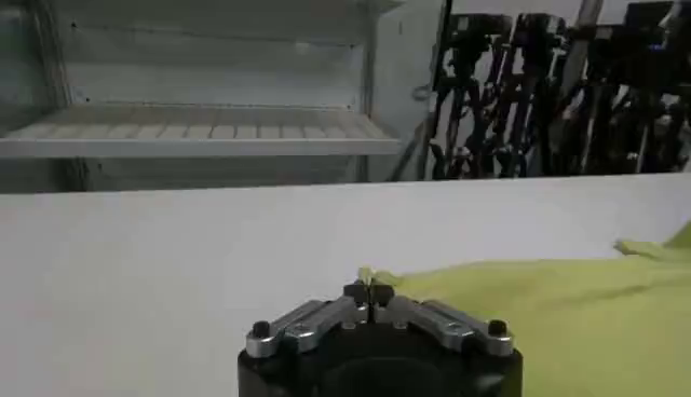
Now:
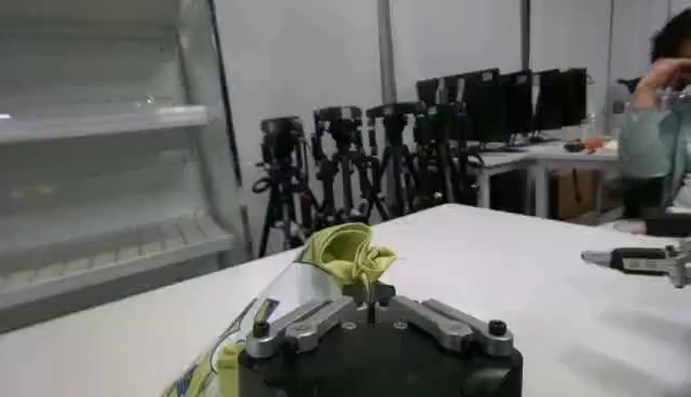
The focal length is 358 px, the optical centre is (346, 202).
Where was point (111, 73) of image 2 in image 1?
out of view
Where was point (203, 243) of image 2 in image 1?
[369, 141]
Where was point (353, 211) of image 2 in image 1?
[518, 149]
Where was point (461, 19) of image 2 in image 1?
out of view
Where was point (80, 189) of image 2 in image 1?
[249, 54]
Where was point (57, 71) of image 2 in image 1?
out of view
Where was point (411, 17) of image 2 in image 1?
out of view
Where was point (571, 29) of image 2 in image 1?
out of view
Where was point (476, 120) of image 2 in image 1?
out of view
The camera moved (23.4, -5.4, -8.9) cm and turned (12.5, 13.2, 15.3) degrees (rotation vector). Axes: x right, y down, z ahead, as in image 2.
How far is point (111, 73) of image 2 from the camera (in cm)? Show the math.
In image 1: out of view, so can't triangulate
Depth ≈ 116.9 cm
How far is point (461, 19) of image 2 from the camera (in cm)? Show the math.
In image 1: out of view, so can't triangulate
Depth ≈ 218.1 cm
